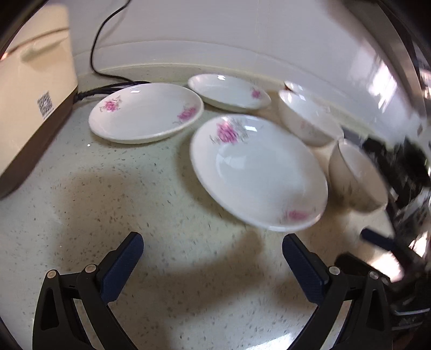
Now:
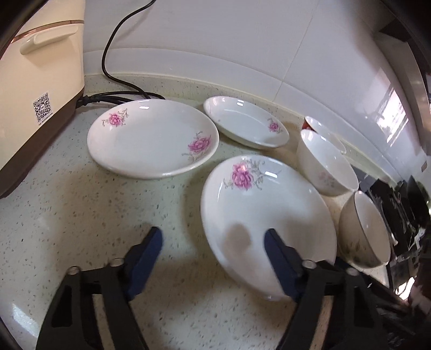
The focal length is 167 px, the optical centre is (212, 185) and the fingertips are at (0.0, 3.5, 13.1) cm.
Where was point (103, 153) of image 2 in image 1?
[104, 131]
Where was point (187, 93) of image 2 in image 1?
[171, 76]
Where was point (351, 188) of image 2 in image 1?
[333, 136]
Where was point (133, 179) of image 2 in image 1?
[132, 146]
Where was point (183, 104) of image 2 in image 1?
[168, 84]
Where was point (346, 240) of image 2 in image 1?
[338, 187]
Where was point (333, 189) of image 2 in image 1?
[316, 138]
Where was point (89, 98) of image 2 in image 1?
[84, 94]
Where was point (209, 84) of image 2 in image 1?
[191, 66]
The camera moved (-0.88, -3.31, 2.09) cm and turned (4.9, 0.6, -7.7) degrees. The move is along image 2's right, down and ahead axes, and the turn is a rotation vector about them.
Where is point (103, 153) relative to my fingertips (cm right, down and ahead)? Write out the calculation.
Same point in image 1: (104, 131)
Lens distortion: too large to triangulate
Depth ≈ 15.2 cm
Right of the camera ≈ -11.9 cm
Down from the camera ≈ -3.5 cm
From the fingertips = (right, down, depth) − fingertips = (-11.9, -3.5, 15.2) − (0.0, 3.5, 13.1) = (-11.9, -7.0, 2.1) cm
Between the fingers? no
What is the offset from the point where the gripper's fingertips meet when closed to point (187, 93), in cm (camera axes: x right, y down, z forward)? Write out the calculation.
Same point in image 1: (171, 76)
Lens distortion: too large to triangulate
Depth ≈ 28.1 cm
Right of the camera ≈ -4.9 cm
Down from the camera ≈ -17.5 cm
From the fingertips = (right, down, depth) − fingertips = (-4.9, -17.5, 28.1) − (0.0, 3.5, 13.1) = (-4.9, -21.0, 15.0) cm
Between the fingers? no
